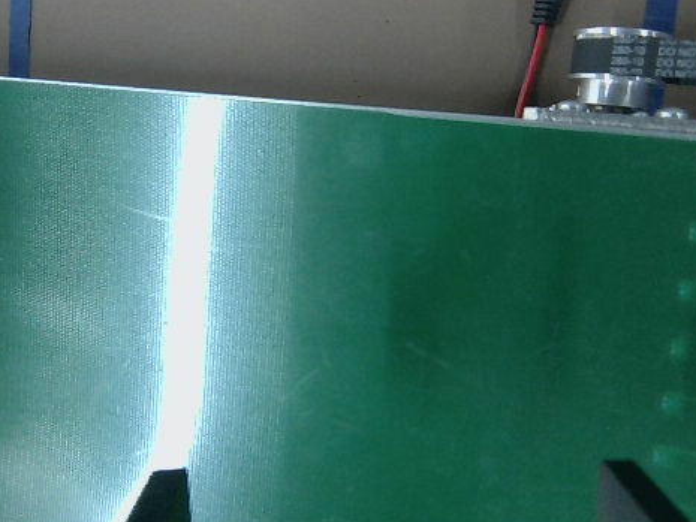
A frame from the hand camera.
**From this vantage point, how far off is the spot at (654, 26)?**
22.5 cm

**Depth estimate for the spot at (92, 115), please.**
20.5 cm

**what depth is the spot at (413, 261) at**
19.2 cm

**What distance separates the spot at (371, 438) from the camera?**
20.4 cm

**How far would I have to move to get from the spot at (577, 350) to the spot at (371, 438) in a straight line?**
6.3 cm

